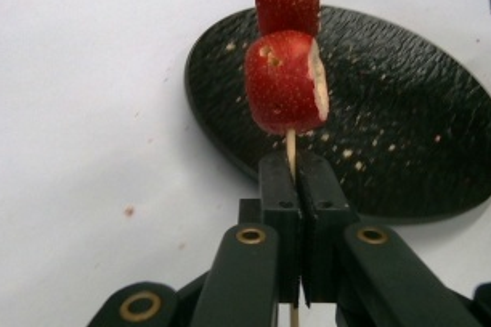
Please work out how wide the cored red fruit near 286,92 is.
2.0 centimetres
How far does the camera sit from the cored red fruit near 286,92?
8.3 centimetres
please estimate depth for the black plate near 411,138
22.0 centimetres
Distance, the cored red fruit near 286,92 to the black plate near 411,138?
16.5 centimetres
